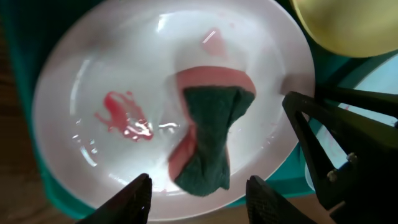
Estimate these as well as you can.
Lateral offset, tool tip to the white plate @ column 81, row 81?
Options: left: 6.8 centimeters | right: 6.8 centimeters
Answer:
left: 6.8 centimeters
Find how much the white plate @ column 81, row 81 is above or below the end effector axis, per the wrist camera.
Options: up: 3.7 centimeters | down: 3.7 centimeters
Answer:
up: 3.7 centimeters
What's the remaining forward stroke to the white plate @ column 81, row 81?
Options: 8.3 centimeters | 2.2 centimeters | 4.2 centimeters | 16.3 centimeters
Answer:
4.2 centimeters
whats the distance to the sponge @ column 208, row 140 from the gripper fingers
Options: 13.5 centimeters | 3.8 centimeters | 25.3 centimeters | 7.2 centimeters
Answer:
3.8 centimeters
